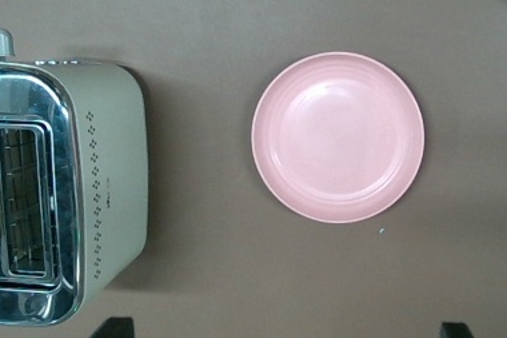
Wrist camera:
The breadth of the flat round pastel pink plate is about 20 centimeters.
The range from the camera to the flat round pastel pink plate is 62 centimeters.
